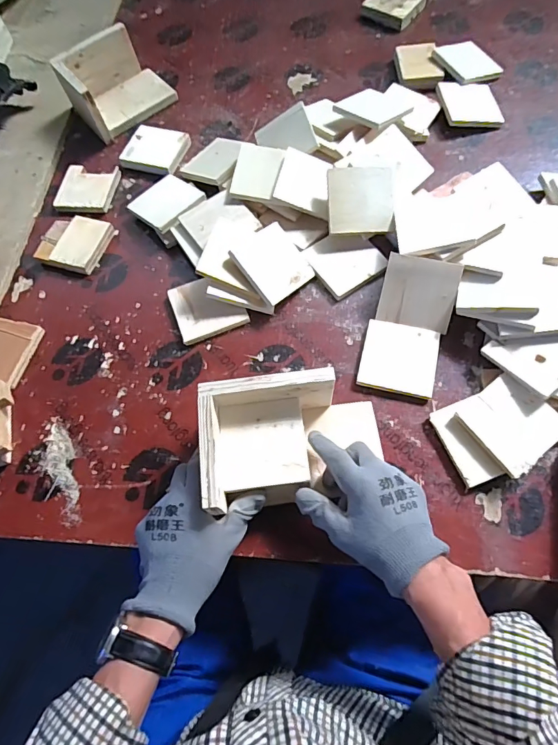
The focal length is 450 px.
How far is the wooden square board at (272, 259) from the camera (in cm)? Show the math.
Edges: (250, 235), (293, 292)
Actual size ~ 9.5 cm
Apparent size = sqrt((293 - 250)**2 + (292 - 235)**2) = 71 px
Distance = focal length * actual size / apparent size = 450 * 9.5 / 71 = 60.2 cm
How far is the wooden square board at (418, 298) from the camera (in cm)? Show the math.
Edges: (382, 285), (455, 300)
Actual size ~ 9.5 cm
Apparent size = sqrt((455 - 382)**2 + (300 - 285)**2) = 75 px
Distance = focal length * actual size / apparent size = 450 * 9.5 / 75 = 57.0 cm
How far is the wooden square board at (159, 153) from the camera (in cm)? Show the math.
Edges: (125, 146), (183, 157)
Actual size ~ 9.7 cm
Apparent size = sqrt((183 - 125)**2 + (157 - 146)**2) = 59 px
Distance = focal length * actual size / apparent size = 450 * 9.7 / 59 = 74.0 cm
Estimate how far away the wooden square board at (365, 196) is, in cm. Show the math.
Edges: (327, 200), (394, 200)
Actual size ~ 9.1 cm
Apparent size = 394 - 327 = 67 px
Distance = focal length * actual size / apparent size = 450 * 9.1 / 67 = 61.1 cm
